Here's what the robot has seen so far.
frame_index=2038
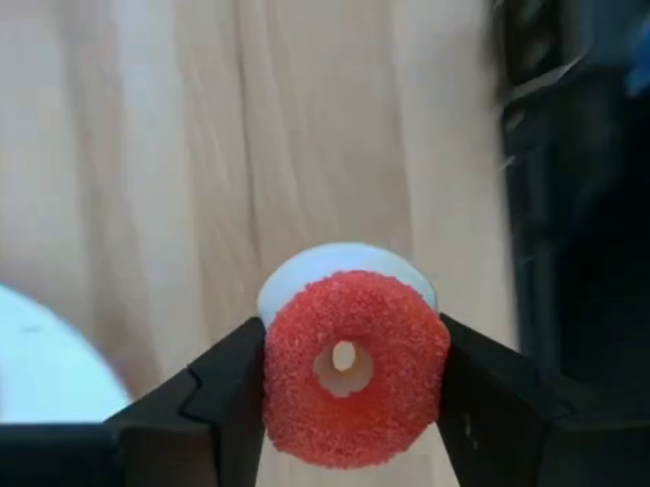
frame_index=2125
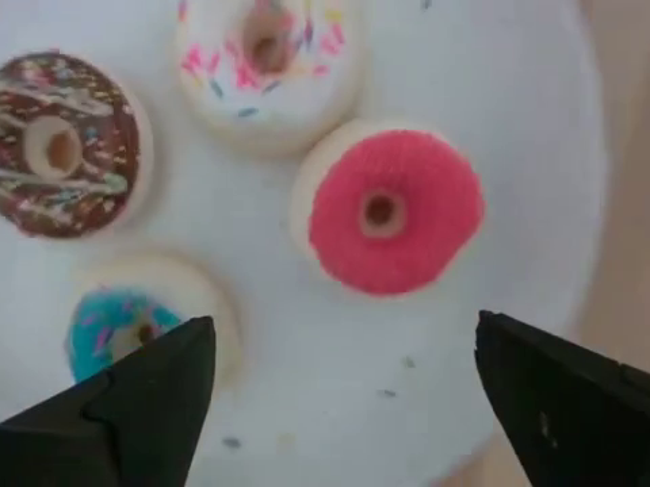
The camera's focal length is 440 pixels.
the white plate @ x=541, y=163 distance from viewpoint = 4.9 inches
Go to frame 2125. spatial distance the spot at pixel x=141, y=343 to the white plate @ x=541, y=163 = 4.8 inches
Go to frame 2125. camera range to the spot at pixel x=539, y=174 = 4.9 inches
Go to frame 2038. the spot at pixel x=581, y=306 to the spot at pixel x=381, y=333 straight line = 7.0 inches
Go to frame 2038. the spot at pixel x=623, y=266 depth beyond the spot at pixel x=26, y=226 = 1.5 inches
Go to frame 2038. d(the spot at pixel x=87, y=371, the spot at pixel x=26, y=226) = 2.7 inches
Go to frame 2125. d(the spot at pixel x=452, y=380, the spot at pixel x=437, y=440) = 0.7 inches
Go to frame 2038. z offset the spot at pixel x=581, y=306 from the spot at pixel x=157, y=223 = 1.2 inches
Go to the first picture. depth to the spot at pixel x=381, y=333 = 3.5 inches
